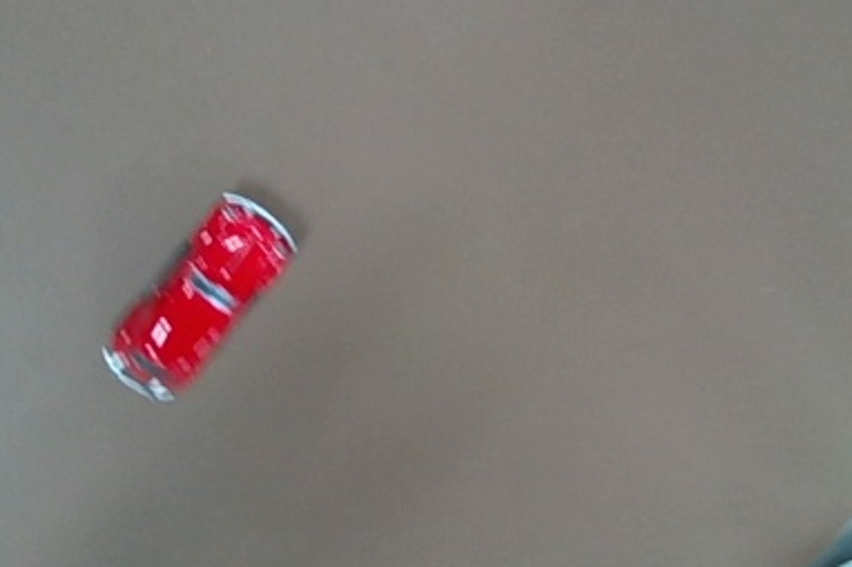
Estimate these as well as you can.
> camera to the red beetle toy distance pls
423 mm
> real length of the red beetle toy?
117 mm
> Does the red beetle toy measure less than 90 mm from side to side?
yes
